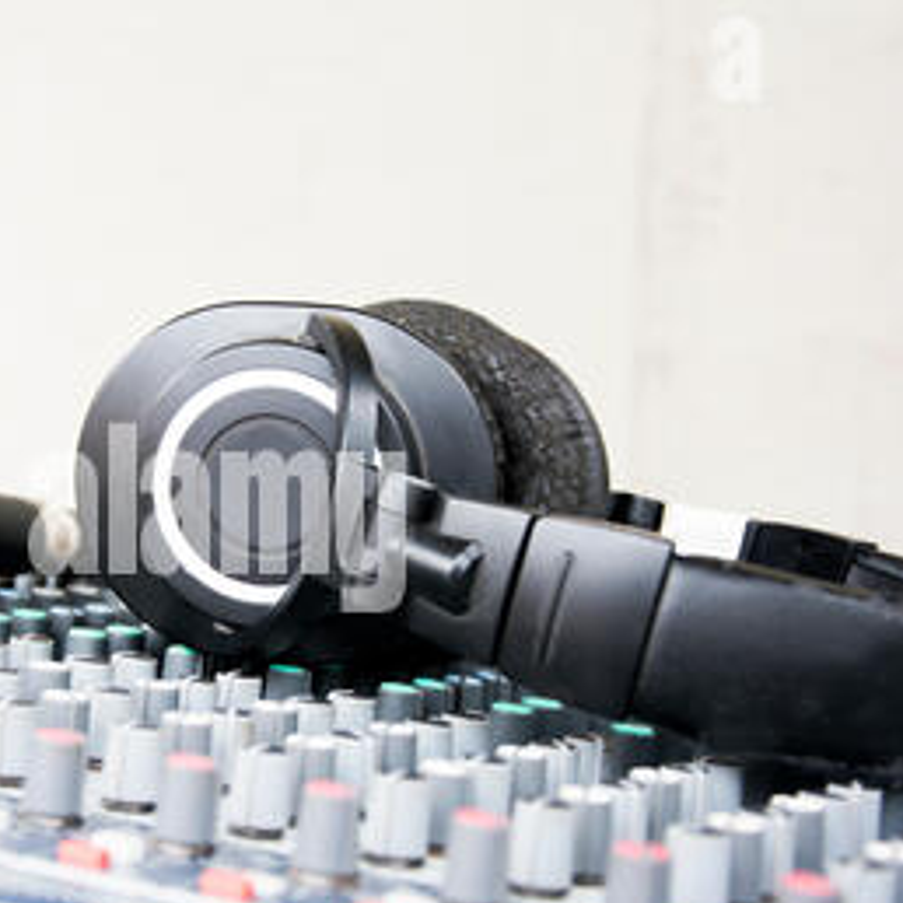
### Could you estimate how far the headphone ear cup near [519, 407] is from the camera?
The camera's distance to the headphone ear cup near [519, 407] comes out to 623 millimeters.

